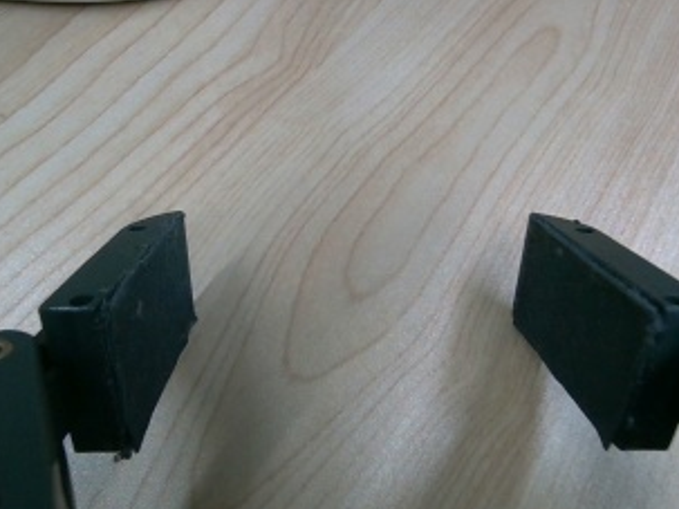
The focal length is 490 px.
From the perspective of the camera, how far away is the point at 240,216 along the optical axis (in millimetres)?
114

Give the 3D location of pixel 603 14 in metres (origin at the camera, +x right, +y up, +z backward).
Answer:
(0.080, 0.073, -0.149)

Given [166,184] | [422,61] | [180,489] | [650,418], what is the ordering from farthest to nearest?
1. [422,61]
2. [166,184]
3. [180,489]
4. [650,418]

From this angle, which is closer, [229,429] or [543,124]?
[229,429]

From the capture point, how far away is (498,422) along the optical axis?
9.6 centimetres

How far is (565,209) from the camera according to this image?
118 mm

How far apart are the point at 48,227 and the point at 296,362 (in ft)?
0.217

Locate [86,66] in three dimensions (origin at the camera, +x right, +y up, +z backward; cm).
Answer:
(-7.0, 5.2, -13.2)

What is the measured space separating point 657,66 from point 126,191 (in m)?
0.149

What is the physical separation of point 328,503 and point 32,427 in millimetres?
59

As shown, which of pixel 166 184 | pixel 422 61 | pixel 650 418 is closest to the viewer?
pixel 650 418

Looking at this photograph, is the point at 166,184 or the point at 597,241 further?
the point at 166,184

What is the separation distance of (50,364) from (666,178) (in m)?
0.138

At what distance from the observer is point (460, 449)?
93mm

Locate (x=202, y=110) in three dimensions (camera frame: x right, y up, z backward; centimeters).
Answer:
(-3.6, 3.8, -12.7)

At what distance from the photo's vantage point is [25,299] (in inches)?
4.01

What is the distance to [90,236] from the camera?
0.359 feet

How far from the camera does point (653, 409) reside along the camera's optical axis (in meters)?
0.053

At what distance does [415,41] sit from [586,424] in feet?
0.355

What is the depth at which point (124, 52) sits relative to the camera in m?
0.134

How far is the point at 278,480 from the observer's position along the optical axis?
89mm

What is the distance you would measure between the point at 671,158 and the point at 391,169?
2.83 inches

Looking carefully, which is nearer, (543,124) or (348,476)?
(348,476)
